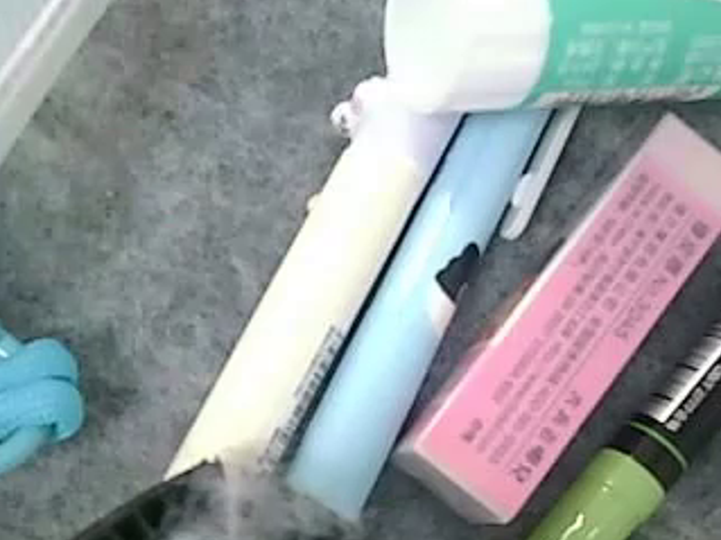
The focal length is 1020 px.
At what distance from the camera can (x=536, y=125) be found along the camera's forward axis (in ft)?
0.48

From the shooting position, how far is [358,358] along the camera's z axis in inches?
5.38

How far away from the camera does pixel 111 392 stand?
137 millimetres

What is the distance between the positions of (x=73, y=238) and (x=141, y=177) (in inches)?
0.50

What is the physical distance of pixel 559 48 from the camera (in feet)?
0.42

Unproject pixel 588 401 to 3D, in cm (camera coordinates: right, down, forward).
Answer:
(3.0, 1.7, 13.5)

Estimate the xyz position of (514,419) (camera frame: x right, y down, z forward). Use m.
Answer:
(0.020, 0.019, 0.133)

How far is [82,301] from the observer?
0.455ft

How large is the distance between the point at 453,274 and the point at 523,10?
0.04 m

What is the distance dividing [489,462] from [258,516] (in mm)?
34

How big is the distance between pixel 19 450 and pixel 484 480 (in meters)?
0.06

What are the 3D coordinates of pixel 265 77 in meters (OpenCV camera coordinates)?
(-0.014, -0.028, 0.149)

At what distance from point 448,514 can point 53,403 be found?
56 mm

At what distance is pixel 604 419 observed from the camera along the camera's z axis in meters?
0.15

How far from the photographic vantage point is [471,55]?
0.411 ft

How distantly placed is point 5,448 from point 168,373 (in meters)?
0.03

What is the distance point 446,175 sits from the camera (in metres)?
0.14

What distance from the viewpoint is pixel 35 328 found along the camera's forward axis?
0.14 metres
